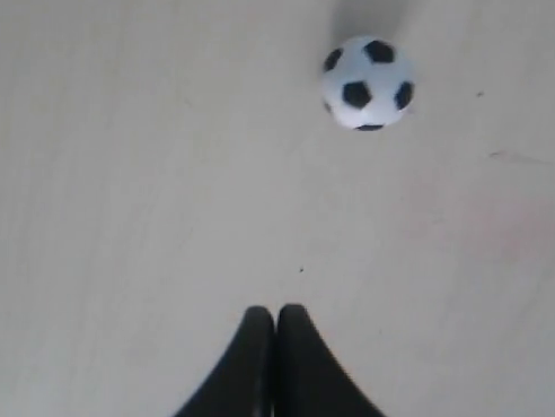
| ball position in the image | (368, 83) |
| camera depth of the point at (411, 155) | 251mm |
